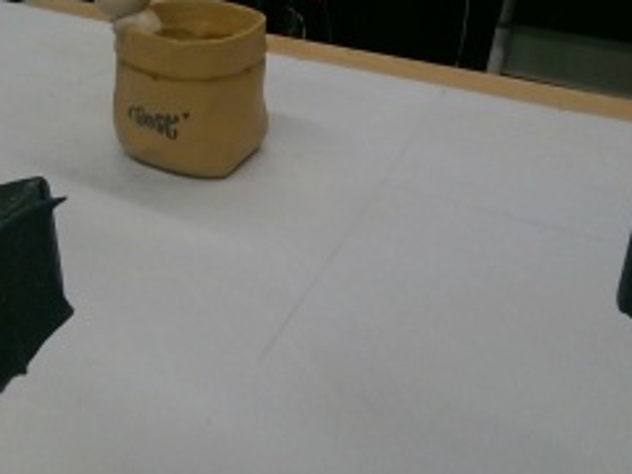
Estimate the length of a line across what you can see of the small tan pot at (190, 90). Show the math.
Physical size ≈ 7.9 cm
Edge pixels: (114, 79), (264, 51)
Size in the image = √((264 - 114)² + (79 - 51)²) = 153 px
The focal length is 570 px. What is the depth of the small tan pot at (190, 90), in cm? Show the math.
Distance from the camera = focal length · physical size / size in the image = 570 · 7.9 / 153 = 29.4 cm
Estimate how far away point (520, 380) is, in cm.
19.9
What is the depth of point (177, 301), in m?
0.229
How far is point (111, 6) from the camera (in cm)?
27.3
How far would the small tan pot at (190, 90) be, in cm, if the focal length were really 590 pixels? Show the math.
Distance from the camera = focal length · physical size / size in the image = 590 · 7.9 / 153 = 30.5 cm
